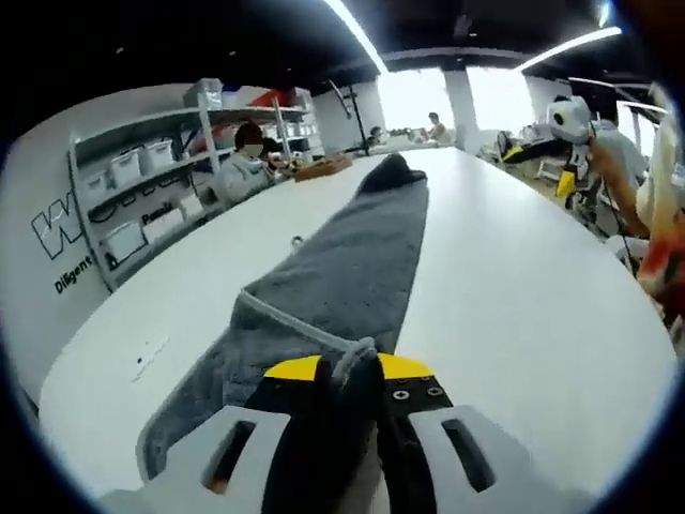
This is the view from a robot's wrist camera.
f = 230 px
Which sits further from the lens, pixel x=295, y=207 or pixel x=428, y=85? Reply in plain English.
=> Depth comparison of pixel x=428, y=85 and pixel x=295, y=207: the farther is pixel x=428, y=85.
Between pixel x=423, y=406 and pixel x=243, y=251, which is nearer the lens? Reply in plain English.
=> Of pixel x=243, y=251 and pixel x=423, y=406, the camera is closer to pixel x=423, y=406.
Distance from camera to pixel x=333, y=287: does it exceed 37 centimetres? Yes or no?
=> No
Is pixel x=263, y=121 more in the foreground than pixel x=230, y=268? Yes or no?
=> No
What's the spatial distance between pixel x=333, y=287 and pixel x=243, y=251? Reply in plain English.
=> Between pixel x=333, y=287 and pixel x=243, y=251, the distance is 26.9 centimetres.
